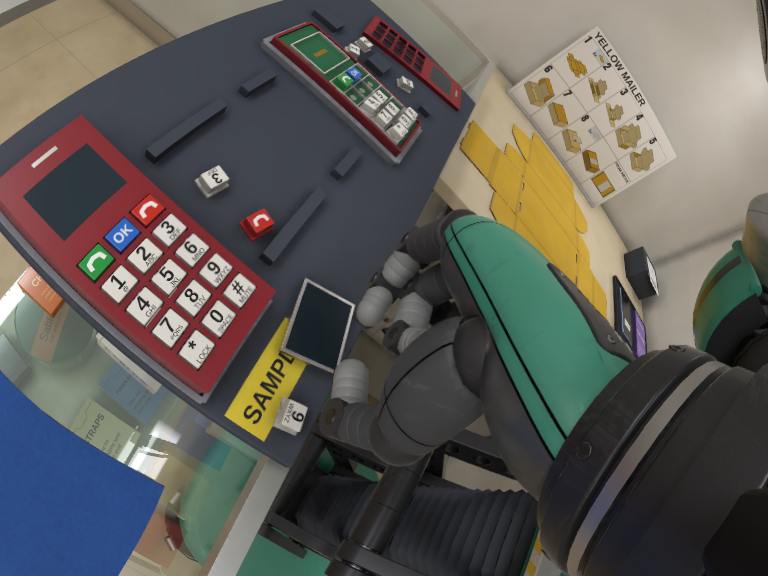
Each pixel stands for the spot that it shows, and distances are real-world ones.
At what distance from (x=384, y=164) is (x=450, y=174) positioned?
27.3 cm

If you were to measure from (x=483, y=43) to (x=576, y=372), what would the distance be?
1.077 metres

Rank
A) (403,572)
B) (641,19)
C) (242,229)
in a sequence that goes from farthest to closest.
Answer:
1. (641,19)
2. (403,572)
3. (242,229)

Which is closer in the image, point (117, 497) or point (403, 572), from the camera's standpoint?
point (117, 497)

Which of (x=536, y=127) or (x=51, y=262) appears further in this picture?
(x=536, y=127)

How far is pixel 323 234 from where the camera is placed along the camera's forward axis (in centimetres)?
24.4

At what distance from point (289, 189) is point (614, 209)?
1.175 m

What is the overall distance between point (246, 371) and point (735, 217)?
4.630 feet

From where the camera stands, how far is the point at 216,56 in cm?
23.2

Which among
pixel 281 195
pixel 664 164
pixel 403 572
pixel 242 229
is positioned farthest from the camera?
pixel 664 164

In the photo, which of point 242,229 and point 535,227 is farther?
point 535,227

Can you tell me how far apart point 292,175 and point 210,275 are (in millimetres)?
102

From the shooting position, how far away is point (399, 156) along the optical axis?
0.311 meters

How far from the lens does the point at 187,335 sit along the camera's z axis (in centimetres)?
15.5

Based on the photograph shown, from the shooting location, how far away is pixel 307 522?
0.677 m

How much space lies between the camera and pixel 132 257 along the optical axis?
14.7 cm

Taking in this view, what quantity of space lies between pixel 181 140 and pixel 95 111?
0.194 feet

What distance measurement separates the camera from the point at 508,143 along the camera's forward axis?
2.417ft

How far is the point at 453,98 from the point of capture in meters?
0.421

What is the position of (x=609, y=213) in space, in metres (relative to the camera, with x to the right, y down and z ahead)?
(0.728, -0.241, 1.098)

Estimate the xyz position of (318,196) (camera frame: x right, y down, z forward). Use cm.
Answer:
(-4.2, -5.8, 24.2)

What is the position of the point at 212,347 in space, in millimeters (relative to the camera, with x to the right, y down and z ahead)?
(-76, 26, 159)

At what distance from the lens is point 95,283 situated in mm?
134
